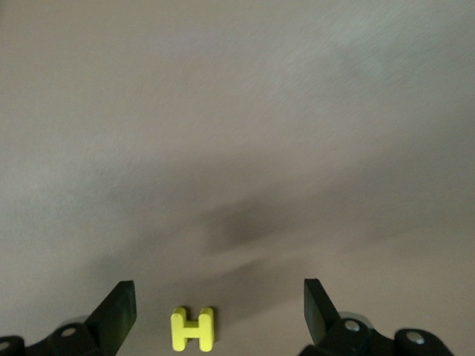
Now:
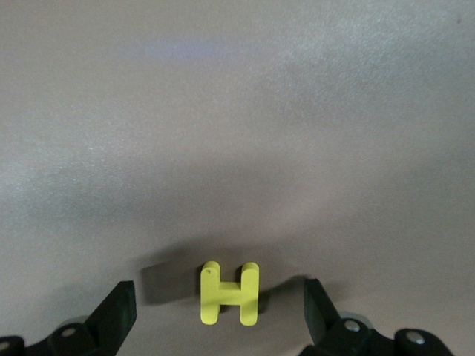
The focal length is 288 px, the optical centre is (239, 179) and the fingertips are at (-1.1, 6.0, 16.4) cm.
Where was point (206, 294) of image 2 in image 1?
[175, 331]
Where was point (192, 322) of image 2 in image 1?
[167, 349]
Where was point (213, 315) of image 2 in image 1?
[181, 345]
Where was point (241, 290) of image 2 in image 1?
[199, 328]
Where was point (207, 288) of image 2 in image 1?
[175, 327]
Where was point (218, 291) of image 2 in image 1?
[183, 329]
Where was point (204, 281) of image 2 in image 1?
[173, 322]
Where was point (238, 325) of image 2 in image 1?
[199, 351]
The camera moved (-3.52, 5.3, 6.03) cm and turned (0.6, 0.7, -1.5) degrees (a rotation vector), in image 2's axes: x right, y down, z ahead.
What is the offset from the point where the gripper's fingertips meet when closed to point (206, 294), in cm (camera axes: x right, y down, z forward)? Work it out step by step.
Match in image 1: (175, 331)
Lens distortion: small
Corrected for the turn = (175, 331) rotated by (-0.6, -0.7, 1.5) degrees = (167, 334)
Shift in y = 334 - 294 = 40 px
Pixels from centre = 334 - 179 = 155 px
Depth = (focal length * move down - pixels from centre * move ahead) / shift = (288 * 5.3 - 155 * 6.03) / 40 = (1526.4 - 934.65) / 40 = 591.75 / 40 = 14.8 cm
Right of the camera = (x - centre x) * depth / focal length = (206 - 239) * 14.8 / 288 = -1.7 cm
Down from the camera = (y - centre y) * depth / focal length = (294 - 179) * 14.8 / 288 = 5.9 cm
Offset = (right, down, depth) - fingertips = (-1.7, 5.9, 14.8) - (-1.1, 6.0, 16.4) = (-0.6, -0.1, -1.6) cm
Would the fingertips close on that exact spot? yes
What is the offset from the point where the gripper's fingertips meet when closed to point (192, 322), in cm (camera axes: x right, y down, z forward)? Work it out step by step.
Match in image 1: (167, 349)
Lens distortion: small
Corrected for the turn = (167, 349) rotated by (-0.6, -0.7, 1.5) degrees = (158, 352)
Shift in x = 158 - 192 = -34 px
Pixels from centre = 158 - 239 = -81 px
Depth = (focal length * move right - pixels from centre * move ahead) / shift = (288 * (-3.52) - (-81) * 6.03) / (-34) = (-1013.76 - (-488.43)) / (-34) = -525.33 / (-34) = 15.5 cm
Right of the camera ~ -2.5 cm
Down from the camera ~ 7.9 cm
Offset = (right, down, depth) - fingertips = (-2.5, 7.9, 15.5) - (-1.1, 6.0, 16.4) = (-1.4, 1.9, -0.9) cm
Would the fingertips close on that exact spot? maybe
